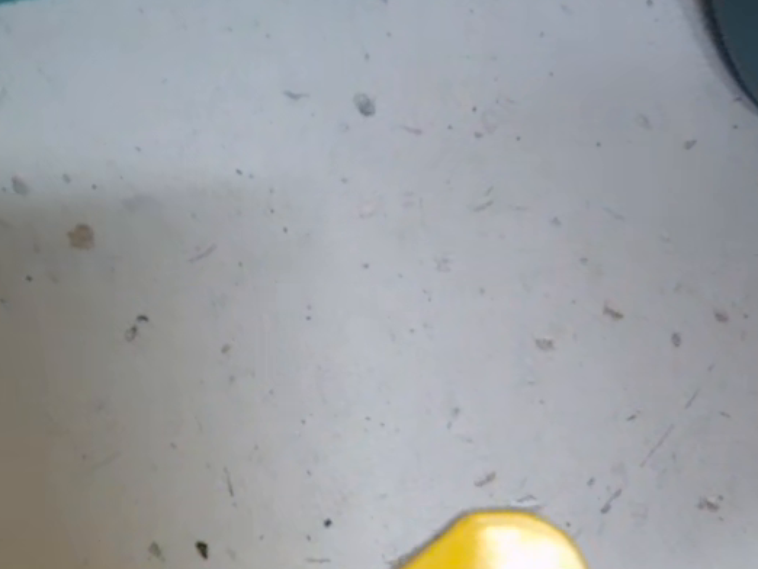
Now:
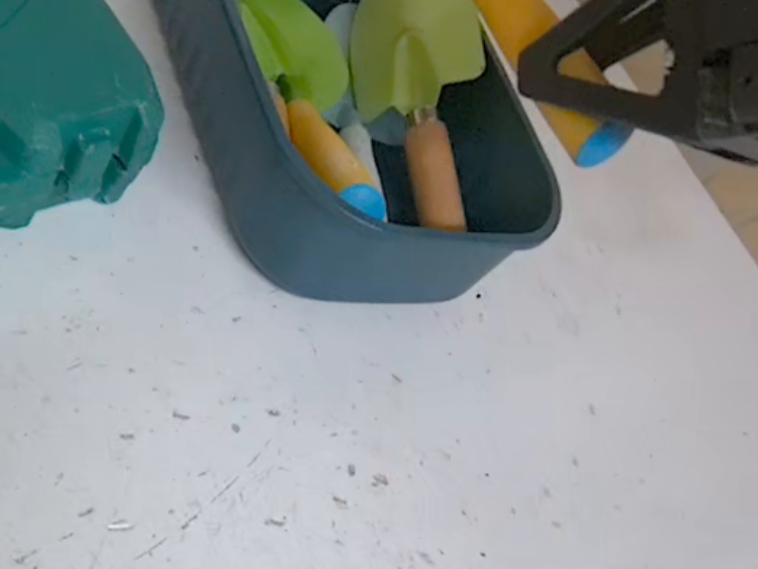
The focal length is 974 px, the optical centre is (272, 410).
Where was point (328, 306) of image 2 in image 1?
out of view
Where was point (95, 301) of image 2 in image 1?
[517, 85]
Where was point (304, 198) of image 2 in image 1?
out of view
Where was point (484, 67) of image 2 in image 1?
out of view
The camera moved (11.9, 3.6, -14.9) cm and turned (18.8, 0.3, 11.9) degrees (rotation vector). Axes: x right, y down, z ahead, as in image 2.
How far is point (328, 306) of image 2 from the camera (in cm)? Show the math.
In image 1: out of view, so can't triangulate
Estimated depth ≈ 45.1 cm
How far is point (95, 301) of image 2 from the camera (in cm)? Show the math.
In image 1: (517, 85)
Lens distortion: small, but non-square pixels can throw off triangulation
Estimated depth ≈ 38.8 cm
